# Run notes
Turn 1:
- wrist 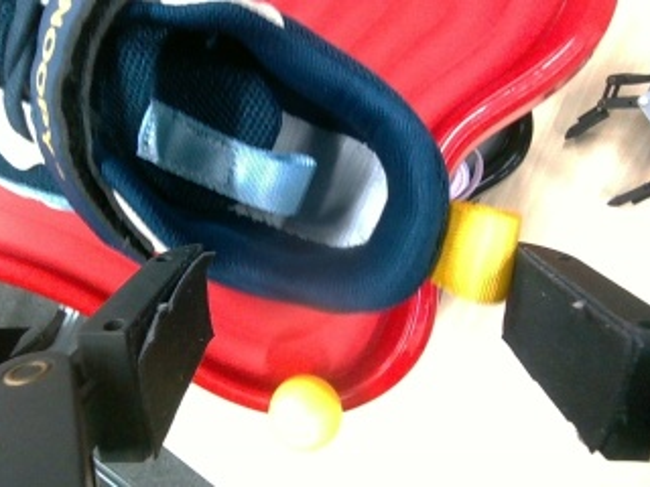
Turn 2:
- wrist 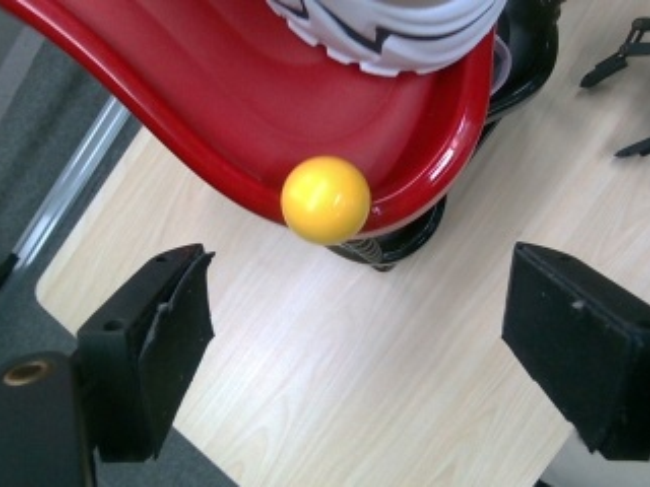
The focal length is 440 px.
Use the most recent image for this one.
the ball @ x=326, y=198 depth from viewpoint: 14.7 cm
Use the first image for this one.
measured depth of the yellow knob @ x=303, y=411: 18.1 cm
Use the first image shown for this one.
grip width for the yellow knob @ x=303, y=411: 3.1 cm
